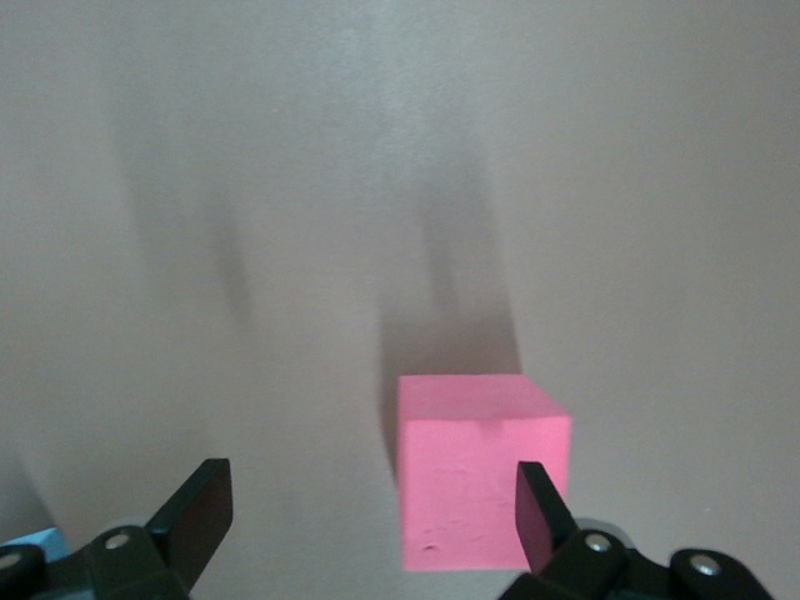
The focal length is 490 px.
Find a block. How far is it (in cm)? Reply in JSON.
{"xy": [468, 428], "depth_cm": 17.4}
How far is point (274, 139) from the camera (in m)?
0.216
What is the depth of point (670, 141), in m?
0.223
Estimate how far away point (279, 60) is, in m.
0.212
